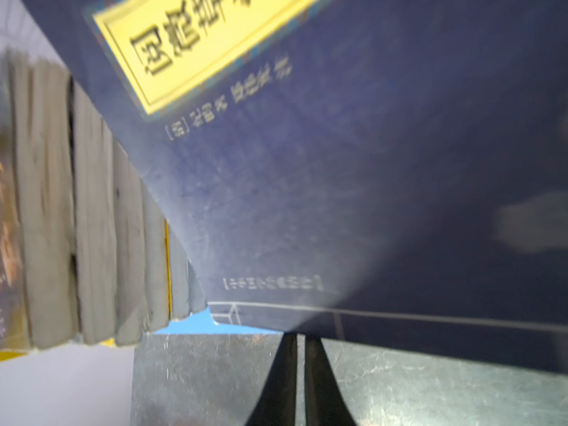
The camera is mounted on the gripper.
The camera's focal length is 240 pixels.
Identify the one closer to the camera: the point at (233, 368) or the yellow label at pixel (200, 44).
the yellow label at pixel (200, 44)
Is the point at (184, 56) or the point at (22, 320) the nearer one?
the point at (184, 56)
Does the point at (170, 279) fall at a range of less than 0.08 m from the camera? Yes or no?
no
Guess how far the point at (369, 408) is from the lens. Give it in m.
0.236 m
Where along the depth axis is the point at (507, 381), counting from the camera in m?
0.171 m
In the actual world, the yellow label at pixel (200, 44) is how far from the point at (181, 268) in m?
0.137 m
